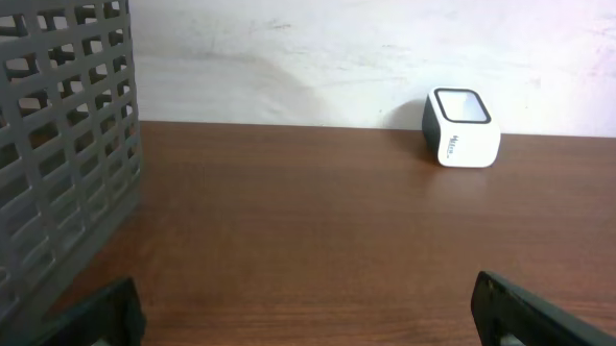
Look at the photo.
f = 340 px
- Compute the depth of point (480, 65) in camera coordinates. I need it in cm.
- approx. 57.4 cm
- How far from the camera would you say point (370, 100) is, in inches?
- approx. 23.9 in
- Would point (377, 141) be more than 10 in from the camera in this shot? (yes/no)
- yes
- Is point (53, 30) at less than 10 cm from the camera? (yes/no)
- no
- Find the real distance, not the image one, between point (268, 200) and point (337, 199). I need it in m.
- approx. 0.086 m
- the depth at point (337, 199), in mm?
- approx. 426 mm
